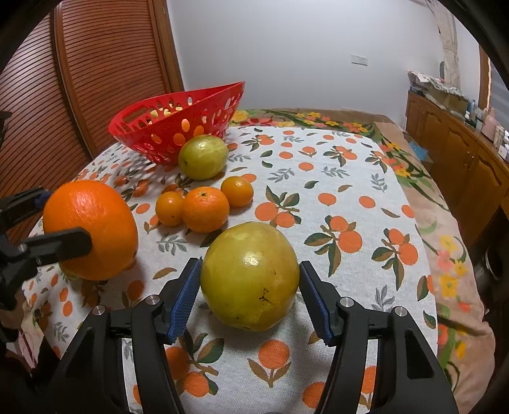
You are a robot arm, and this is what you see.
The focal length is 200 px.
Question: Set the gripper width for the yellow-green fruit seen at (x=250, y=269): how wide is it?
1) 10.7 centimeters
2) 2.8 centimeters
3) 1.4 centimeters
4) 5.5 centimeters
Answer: 4

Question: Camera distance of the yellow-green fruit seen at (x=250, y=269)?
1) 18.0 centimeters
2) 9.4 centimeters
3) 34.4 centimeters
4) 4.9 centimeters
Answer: 2

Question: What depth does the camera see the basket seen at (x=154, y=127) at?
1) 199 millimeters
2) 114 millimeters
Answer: 1

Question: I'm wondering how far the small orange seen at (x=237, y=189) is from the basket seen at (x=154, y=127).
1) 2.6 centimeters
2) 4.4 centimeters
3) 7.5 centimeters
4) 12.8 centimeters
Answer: 4

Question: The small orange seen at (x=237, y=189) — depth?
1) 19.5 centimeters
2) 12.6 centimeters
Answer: 1

